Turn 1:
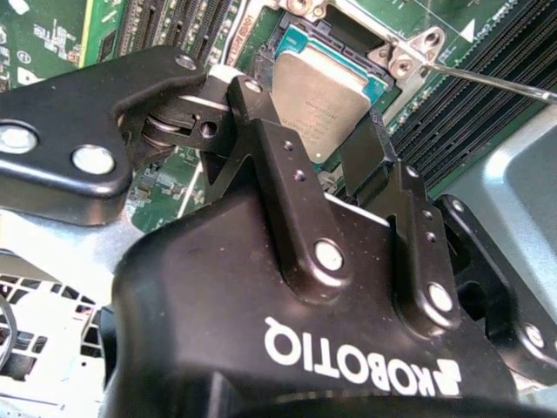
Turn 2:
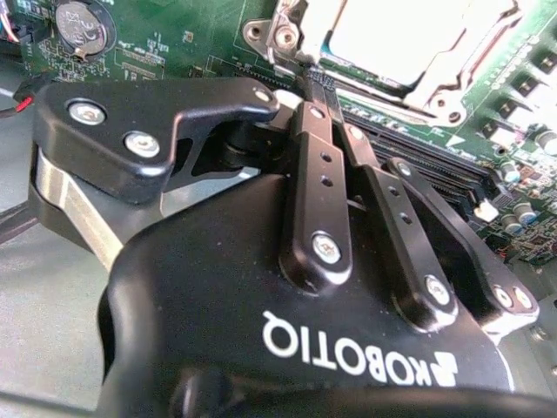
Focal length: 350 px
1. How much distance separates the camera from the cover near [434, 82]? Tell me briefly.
Close to 13.7 centimeters.
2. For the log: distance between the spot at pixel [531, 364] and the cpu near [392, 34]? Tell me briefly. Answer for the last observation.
~15.9 centimeters
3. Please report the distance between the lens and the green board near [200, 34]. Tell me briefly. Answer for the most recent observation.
It's about 14.0 centimeters away.
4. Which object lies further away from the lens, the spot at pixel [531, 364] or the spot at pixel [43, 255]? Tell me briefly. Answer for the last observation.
The spot at pixel [531, 364] sits farther back.
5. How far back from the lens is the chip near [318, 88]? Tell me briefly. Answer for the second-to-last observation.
Depth: 13.7 centimeters.
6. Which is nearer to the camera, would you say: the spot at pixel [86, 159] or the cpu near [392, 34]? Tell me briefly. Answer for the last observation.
Looks like the spot at pixel [86, 159].
